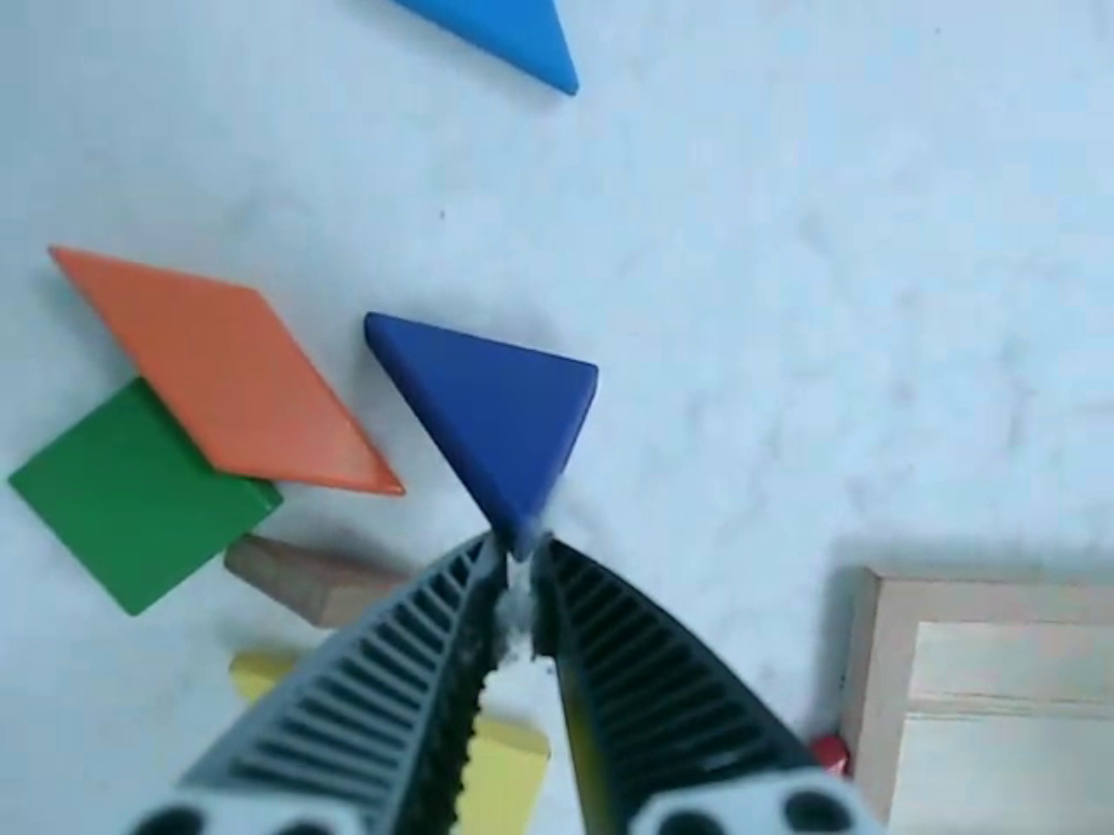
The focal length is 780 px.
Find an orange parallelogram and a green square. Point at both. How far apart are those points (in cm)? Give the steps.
Orange parallelogram: pixel (223, 369), depth ≈ 14.1 cm
Green square: pixel (134, 496), depth ≈ 14.7 cm
Gap in the image plane ≈ 3.0 cm
Depth gap = 14.7 - 14.1 = 0.6 cm
Straight-line distance = sqrt(gap in the image plane^2 + depth gap^2) = sqrt(3.0^2 + 0.6^2) = 3.1 cm
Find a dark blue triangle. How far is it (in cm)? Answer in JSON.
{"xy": [493, 407], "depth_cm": 13.9}
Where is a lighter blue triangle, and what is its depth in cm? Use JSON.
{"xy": [496, 26], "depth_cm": 14.0}
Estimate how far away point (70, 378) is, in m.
0.15
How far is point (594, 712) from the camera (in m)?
0.09
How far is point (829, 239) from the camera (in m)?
0.16
